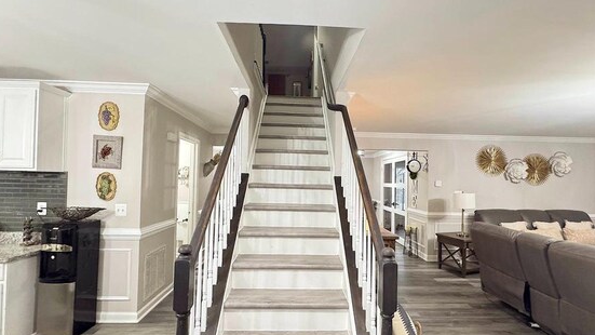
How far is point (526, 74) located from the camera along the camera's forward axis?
291 cm

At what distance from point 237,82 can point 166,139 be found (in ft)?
4.28

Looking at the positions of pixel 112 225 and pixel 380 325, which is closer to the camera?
pixel 380 325

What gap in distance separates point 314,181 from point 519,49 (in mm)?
2126

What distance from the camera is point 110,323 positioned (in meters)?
3.28

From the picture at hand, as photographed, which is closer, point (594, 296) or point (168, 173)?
point (594, 296)

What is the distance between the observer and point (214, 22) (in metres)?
2.06

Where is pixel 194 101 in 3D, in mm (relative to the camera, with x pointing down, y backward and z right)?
(-773, -3936, -1197)

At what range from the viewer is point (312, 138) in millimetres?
4177

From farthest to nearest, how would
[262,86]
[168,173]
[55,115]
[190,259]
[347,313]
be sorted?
[262,86]
[168,173]
[55,115]
[347,313]
[190,259]

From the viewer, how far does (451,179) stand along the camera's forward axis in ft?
19.7

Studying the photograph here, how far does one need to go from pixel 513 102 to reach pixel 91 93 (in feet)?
15.2

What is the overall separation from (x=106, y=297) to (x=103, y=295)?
0.04 m

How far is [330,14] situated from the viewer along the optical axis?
6.44ft

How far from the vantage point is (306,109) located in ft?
16.2

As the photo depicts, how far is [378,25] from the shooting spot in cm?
209

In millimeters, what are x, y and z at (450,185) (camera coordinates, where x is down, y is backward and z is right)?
(332, -6013, 2823)

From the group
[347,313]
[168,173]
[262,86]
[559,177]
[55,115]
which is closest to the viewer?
[347,313]

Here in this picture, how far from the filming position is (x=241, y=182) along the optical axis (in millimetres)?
3248

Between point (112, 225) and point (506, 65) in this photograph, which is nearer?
point (506, 65)

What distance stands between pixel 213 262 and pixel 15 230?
7.95 ft

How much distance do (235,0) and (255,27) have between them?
9.31 ft

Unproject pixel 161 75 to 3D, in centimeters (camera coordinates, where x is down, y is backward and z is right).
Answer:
(-83, -306, -123)
